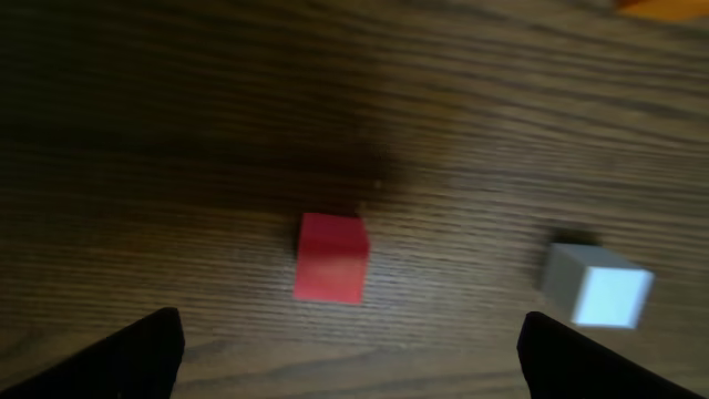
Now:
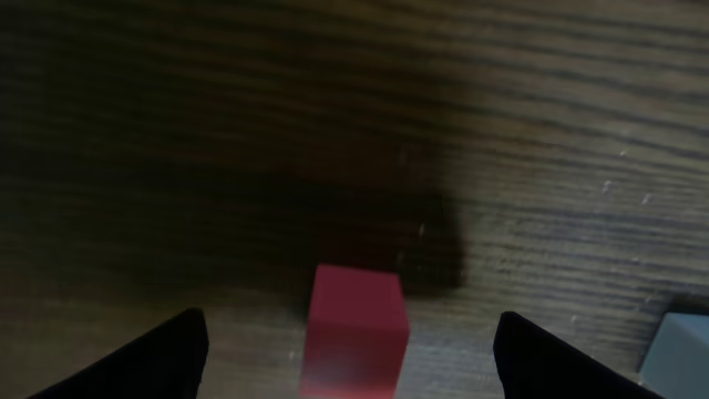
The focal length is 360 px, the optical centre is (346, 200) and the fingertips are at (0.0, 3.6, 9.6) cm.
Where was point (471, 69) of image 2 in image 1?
[405, 70]
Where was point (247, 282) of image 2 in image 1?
[251, 228]
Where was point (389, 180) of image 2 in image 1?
[353, 148]
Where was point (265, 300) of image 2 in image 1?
[264, 243]
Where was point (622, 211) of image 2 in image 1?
[514, 168]
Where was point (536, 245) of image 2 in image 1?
[459, 195]
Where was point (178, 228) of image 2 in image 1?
[200, 187]
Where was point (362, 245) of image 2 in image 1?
[335, 197]
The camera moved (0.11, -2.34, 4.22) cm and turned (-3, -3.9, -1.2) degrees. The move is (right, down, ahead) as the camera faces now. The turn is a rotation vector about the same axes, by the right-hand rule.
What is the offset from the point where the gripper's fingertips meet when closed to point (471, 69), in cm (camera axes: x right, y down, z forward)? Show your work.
In image 1: (405, 70)
Lens distortion: small
Without the rotation = (405, 70) rotated by (3, 3.9, 1.2) degrees = (435, 48)
Shift in x = 435 - 471 = -36 px
Pixels from centre = 435 - 346 = 89 px
Depth = (focal length * move right - pixels from centre * move ahead) / shift = (360 * 0.11 - 89 * 4.22) / (-36) = (39.6 - 375.58) / (-36) = -335.98 / (-36) = 9.3 cm
Right of the camera = (x - centre x) * depth / focal length = (471 - 346) * 9.3 / 360 = 3.2 cm
Down from the camera = (y - centre y) * depth / focal length = (69 - 200) * 9.3 / 360 = -3.4 cm
Offset = (right, down, depth) - fingertips = (3.2, -3.4, 9.3) - (0.0, 3.6, 9.6) = (3.2, -7.0, -0.3) cm
If I closed now, would that point be between the fingertips? no
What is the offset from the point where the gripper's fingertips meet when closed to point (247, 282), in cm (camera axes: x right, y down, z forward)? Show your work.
In image 1: (251, 228)
Lens distortion: small
Without the rotation = (251, 228) rotated by (3, 3.9, 1.2) degrees = (277, 207)
Shift in y = 207 - 282 = -75 px
Pixels from centre = 207 - 200 = 7 px
Depth = (focal length * move down - pixels from centre * move ahead) / shift = (360 * (-2.34) - 7 * 4.22) / (-75) = (-842.4 - 29.54) / (-75) = -871.94 / (-75) = 11.6 cm
Right of the camera = (x - centre x) * depth / focal length = (247 - 346) * 11.6 / 360 = -3.2 cm
Down from the camera = (y - centre y) * depth / focal length = (282 - 200) * 11.6 / 360 = 2.6 cm
Offset = (right, down, depth) - fingertips = (-3.2, 2.6, 11.6) - (0.0, 3.6, 9.6) = (-3.2, -1.0, 2.0) cm
If I closed now, would that point be between the fingertips? no
